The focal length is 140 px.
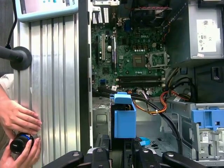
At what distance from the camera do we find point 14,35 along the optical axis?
1.576 feet

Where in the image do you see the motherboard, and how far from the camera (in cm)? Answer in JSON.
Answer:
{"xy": [140, 59], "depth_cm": 46.1}

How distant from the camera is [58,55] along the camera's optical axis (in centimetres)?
47.7

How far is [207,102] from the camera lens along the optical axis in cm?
40.9

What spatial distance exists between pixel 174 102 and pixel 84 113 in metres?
0.247

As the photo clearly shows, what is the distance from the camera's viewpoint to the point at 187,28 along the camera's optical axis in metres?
0.332

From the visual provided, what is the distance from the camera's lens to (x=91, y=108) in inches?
12.13

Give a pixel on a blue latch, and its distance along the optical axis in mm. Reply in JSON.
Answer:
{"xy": [206, 120], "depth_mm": 310}

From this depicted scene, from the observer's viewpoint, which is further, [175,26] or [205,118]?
[175,26]

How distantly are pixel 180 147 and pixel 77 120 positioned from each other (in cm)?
31.7

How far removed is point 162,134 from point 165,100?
0.398ft

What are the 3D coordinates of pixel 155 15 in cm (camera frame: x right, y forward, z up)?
(11.0, 35.0, 17.9)

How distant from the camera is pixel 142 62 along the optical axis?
1.504 feet

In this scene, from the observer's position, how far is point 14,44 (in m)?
0.478

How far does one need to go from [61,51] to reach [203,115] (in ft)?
1.489

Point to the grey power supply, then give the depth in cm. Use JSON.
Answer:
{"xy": [206, 31], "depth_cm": 32.3}

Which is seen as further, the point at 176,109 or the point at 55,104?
the point at 55,104

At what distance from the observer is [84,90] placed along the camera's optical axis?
30.1cm

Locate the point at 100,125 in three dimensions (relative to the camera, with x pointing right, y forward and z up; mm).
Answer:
(-39, 468, -134)

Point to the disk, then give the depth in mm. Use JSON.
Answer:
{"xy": [125, 120], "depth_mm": 128}

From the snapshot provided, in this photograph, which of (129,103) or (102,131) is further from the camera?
(102,131)
